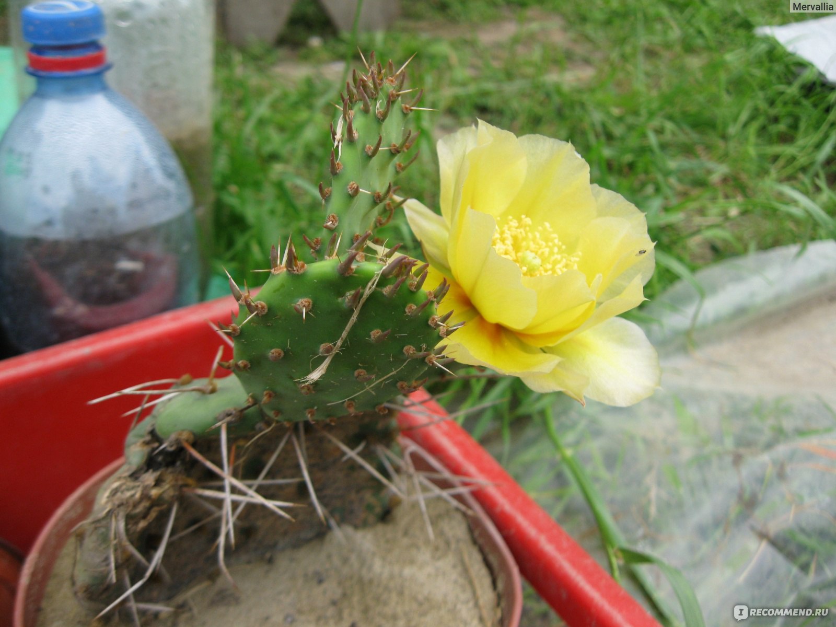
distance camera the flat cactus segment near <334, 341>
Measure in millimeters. 234mm
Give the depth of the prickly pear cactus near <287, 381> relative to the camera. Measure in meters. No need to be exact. 0.24m
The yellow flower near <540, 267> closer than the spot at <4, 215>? yes
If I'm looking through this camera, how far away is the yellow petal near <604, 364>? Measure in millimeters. 246mm
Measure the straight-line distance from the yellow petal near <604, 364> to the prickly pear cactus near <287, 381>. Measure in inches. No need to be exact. 3in
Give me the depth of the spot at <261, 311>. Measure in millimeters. 228mm
